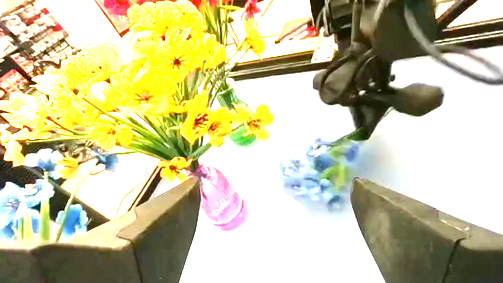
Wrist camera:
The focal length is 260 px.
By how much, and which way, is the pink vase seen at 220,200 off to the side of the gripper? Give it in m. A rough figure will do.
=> left: 0.06 m
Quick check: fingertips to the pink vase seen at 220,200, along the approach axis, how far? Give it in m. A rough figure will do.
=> 0.23 m
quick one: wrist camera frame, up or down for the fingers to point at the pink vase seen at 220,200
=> down
